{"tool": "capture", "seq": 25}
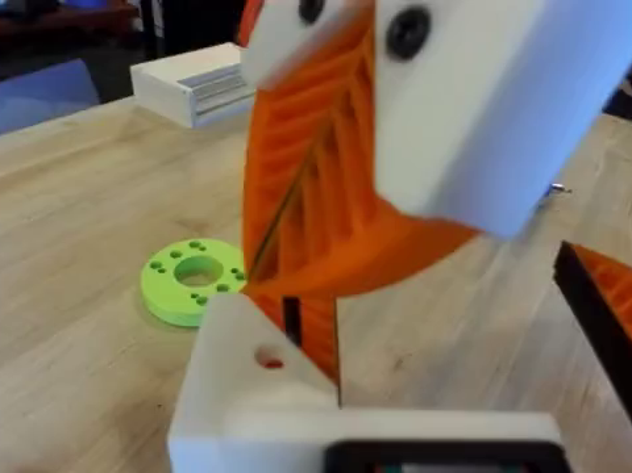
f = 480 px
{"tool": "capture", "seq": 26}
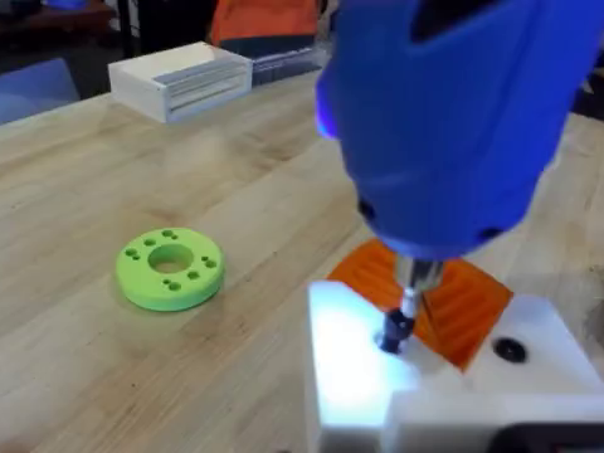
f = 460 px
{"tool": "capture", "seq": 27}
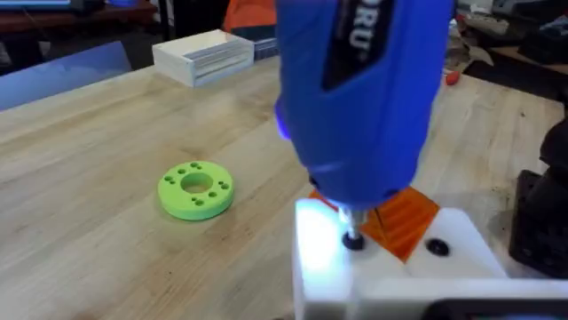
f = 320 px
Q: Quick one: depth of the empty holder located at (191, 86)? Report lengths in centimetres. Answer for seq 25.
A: 62 centimeters.
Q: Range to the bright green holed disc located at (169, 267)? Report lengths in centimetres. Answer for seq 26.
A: 40 centimeters.
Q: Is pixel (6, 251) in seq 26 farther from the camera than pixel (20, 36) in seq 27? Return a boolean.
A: False
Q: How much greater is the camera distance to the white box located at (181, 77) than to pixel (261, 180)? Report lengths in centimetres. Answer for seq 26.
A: 10 centimeters.
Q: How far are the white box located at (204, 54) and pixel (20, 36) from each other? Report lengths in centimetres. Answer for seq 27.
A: 95 centimeters.
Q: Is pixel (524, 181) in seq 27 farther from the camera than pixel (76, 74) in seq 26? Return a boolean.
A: False
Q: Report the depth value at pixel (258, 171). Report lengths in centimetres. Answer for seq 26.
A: 55 centimeters.
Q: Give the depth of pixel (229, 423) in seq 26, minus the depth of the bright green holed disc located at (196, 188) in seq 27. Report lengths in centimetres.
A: -11 centimeters.
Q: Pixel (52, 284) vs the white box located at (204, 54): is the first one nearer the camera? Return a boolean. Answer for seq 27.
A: True
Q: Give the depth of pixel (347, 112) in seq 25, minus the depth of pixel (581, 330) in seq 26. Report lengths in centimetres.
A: -27 centimeters.
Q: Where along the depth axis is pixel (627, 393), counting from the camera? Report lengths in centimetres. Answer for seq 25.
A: 12 centimeters.
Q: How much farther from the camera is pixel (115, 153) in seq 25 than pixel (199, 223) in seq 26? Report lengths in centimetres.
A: 11 centimeters.
